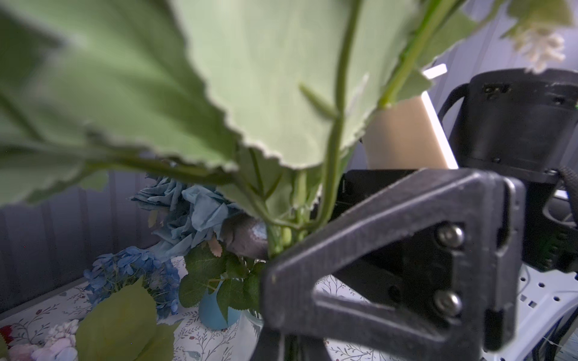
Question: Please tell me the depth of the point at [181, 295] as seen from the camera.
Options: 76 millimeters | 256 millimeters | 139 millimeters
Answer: 256 millimeters

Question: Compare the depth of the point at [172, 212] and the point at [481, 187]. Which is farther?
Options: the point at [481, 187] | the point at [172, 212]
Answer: the point at [172, 212]

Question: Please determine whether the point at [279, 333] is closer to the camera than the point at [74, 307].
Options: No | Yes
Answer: Yes

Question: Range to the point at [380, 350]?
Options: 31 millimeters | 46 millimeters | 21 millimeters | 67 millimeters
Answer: 67 millimeters

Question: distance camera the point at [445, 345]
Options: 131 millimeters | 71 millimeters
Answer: 71 millimeters

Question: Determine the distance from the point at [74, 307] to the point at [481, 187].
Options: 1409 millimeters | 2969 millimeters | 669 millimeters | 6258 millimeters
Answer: 669 millimeters

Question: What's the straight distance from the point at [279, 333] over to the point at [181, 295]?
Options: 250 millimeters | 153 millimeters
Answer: 250 millimeters

